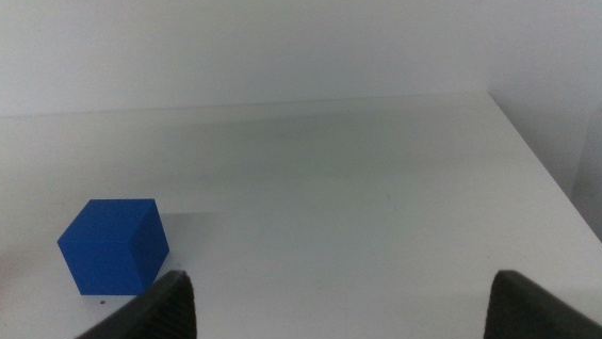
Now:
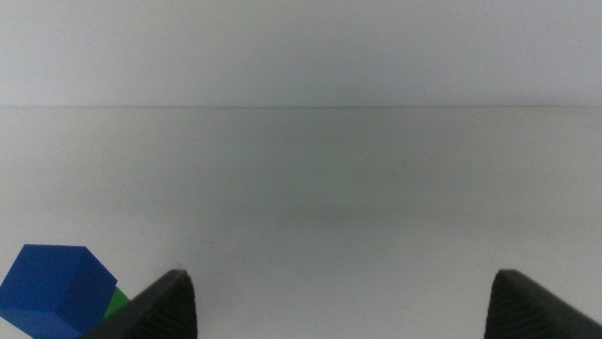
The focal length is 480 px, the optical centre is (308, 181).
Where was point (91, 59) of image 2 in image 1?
out of view
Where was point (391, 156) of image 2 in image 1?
[267, 133]
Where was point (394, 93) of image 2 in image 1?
[271, 88]
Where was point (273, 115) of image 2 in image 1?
[150, 115]
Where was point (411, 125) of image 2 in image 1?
[288, 114]
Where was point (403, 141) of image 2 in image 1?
[279, 123]
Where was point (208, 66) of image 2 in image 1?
[82, 62]
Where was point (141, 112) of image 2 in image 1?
[6, 120]
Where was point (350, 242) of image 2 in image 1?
[218, 191]
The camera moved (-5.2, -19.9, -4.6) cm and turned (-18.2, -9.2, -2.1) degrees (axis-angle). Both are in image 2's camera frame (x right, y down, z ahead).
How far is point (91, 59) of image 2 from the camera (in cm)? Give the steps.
Match in image 1: out of view, so can't triangulate
Estimated depth ≈ 62.5 cm
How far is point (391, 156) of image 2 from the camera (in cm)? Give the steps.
Match in image 1: (267, 133)
Lens distortion: small
With the camera's turn undone = (267, 133) rotated by (18.2, 9.2, 2.1) degrees = (350, -32)
Shift in y = -32 - 156 = -188 px
Pixels from centre = -32 - 181 = -213 px
Depth = (focal length · move down - pixels from centre · move ahead) / shift = (480 · (-19.9) - (-213) · (-4.6)) / (-188) = (-9552 - 979.8) / (-188) = -10531.8 / (-188) = 56.0 cm
